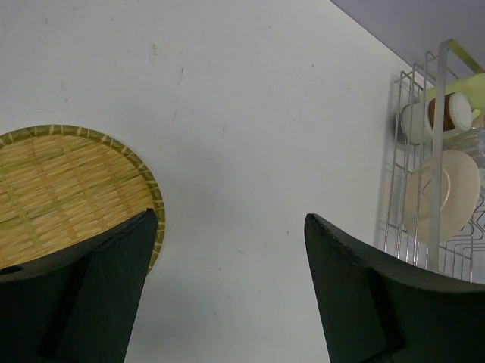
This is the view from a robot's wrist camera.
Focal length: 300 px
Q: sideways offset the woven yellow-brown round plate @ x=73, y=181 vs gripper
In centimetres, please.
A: Approximately 15.4cm left.
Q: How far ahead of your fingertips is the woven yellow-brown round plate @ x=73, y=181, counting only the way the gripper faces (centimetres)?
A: 9.4cm ahead.
